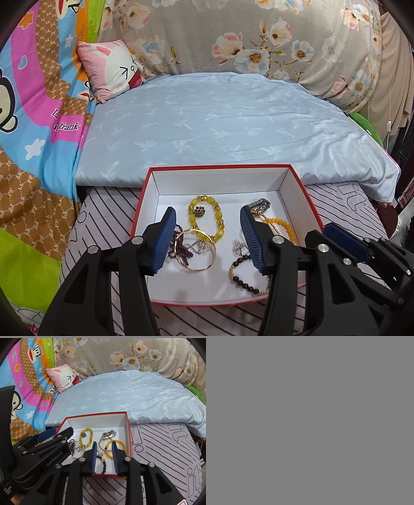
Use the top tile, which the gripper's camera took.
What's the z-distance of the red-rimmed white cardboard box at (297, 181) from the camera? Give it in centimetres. The camera is 21.8 centimetres from the red-rimmed white cardboard box at (297, 181).
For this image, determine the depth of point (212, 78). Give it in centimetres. 78.0 centimetres.
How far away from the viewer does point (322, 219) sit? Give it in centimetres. Around 22.4 centimetres.
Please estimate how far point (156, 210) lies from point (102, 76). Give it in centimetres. Close to 67.0 centimetres.
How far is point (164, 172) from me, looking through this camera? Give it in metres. 0.236 metres from the camera.
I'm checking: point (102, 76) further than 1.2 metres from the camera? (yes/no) no
